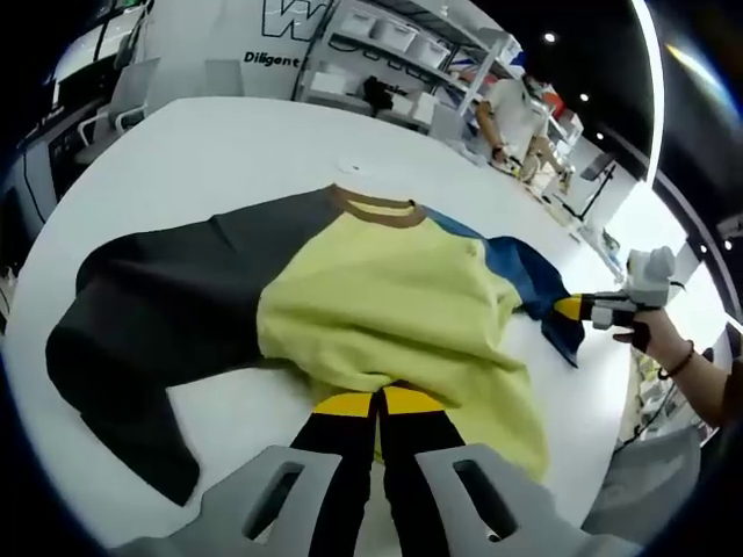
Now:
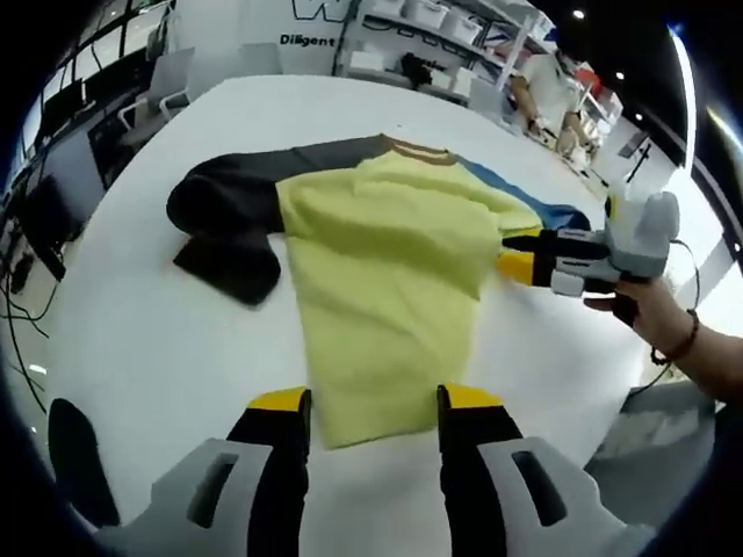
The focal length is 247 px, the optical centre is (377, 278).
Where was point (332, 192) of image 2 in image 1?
moved
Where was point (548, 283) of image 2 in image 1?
moved
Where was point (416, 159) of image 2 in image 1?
[377, 222]
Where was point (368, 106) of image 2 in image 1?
[321, 140]
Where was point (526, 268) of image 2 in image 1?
moved
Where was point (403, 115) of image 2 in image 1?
[361, 151]
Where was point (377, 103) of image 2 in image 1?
[332, 136]
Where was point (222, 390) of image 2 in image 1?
out of view
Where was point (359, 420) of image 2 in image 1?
out of view
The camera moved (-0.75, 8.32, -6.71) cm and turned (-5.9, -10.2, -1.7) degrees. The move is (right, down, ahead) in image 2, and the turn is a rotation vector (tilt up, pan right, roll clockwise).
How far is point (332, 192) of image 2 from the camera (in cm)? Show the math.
Match in image 1: it moved, so can't triangulate
Estimated depth ≈ 18.6 cm
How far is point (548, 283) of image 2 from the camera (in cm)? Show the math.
Match in image 1: it moved, so can't triangulate
Estimated depth ≈ 18.3 cm
